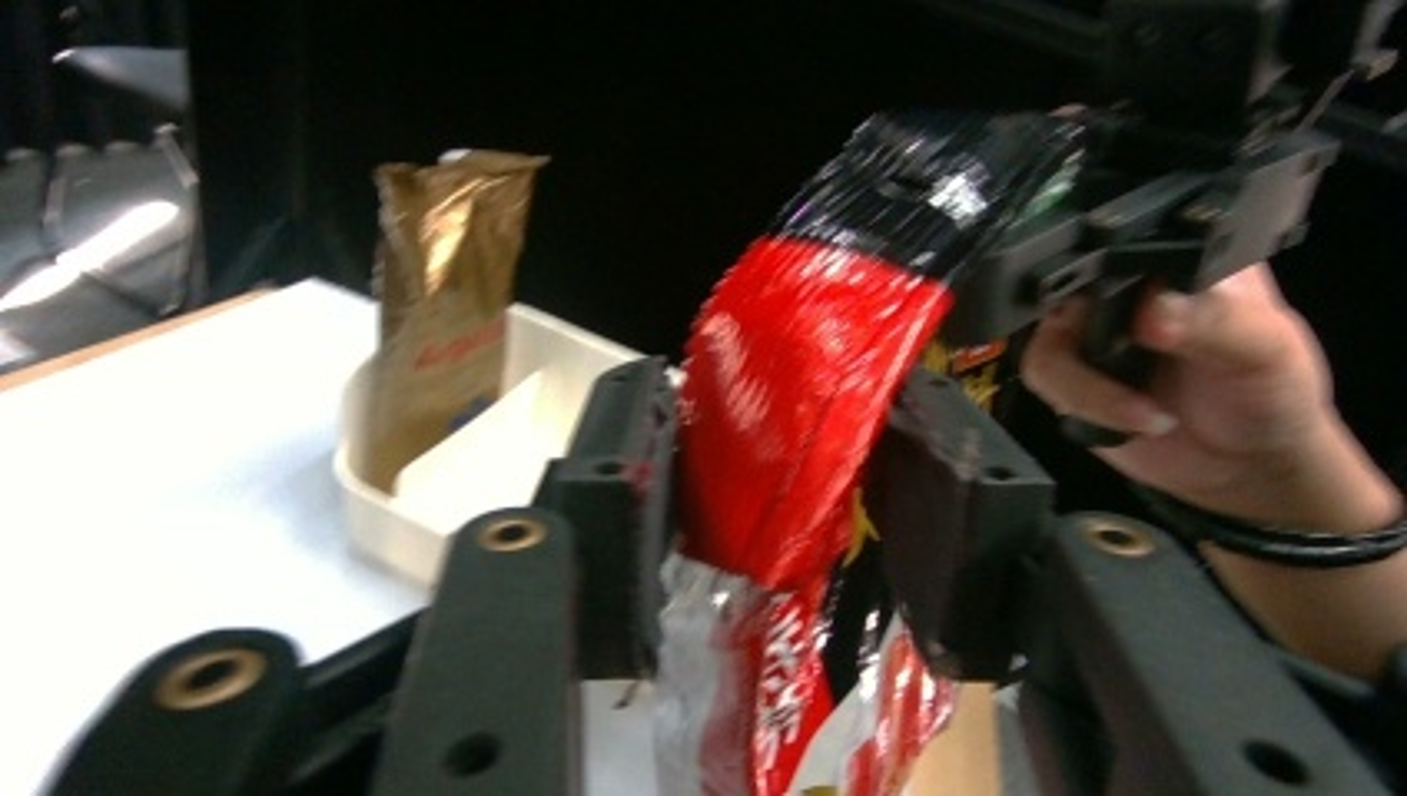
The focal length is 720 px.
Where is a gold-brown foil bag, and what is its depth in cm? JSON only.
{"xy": [456, 203], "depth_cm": 31.8}
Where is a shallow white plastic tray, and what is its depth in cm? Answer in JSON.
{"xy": [476, 472], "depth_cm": 39.2}
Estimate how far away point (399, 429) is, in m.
0.339
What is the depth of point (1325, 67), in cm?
19.5
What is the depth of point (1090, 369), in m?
0.241
